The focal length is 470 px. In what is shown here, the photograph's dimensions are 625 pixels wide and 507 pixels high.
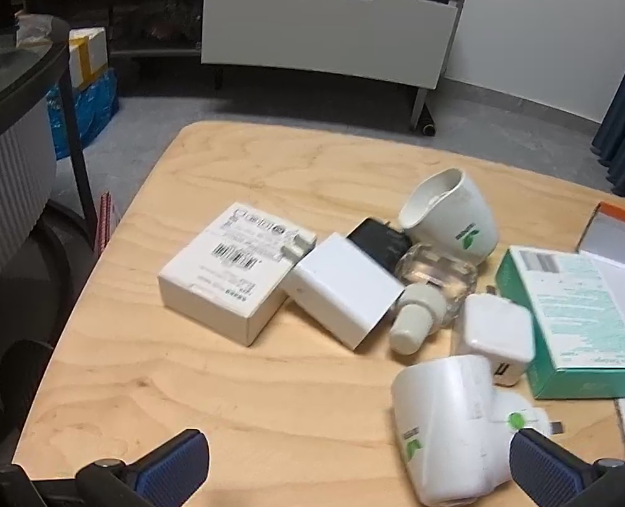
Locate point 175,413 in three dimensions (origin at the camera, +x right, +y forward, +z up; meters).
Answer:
(-0.066, 0.204, -0.073)

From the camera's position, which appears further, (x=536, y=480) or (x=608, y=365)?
(x=608, y=365)

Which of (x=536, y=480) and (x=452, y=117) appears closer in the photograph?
(x=536, y=480)

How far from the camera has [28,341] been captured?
548 millimetres

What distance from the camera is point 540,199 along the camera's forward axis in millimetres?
392

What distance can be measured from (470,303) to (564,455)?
14.5 centimetres

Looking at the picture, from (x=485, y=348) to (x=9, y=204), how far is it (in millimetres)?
513

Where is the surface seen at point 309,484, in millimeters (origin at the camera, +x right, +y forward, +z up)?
(-3, 184, -98)

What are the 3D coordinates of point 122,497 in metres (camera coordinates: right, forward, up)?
(-0.041, 0.081, -0.048)

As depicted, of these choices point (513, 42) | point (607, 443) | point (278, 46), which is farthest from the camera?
point (513, 42)

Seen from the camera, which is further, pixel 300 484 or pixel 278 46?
pixel 278 46

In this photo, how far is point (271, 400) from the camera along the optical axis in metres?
0.216

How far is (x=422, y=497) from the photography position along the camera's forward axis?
0.540ft

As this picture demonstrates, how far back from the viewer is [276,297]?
0.812ft

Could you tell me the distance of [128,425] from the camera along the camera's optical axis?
196 millimetres

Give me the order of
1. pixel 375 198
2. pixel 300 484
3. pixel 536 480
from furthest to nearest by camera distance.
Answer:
pixel 375 198 → pixel 300 484 → pixel 536 480

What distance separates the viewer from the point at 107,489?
0.083 m

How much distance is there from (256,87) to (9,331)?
42.19 inches

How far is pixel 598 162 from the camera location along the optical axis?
1.452 metres

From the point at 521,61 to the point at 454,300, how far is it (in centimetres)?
157.8

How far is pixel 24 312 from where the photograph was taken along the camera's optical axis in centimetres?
70.1

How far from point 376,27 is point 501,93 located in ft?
2.488

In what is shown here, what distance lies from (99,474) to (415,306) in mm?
183
